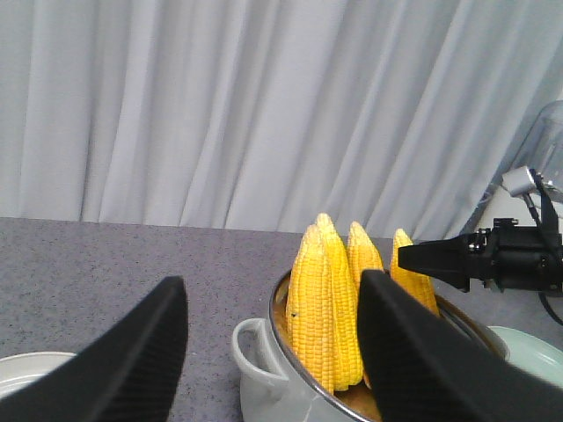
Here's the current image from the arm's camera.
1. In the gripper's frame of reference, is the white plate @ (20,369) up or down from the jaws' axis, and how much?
down: 240 mm
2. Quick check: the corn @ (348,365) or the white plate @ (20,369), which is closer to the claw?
corn
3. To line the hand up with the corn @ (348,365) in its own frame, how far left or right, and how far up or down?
right: 81 mm, then down: 246 mm
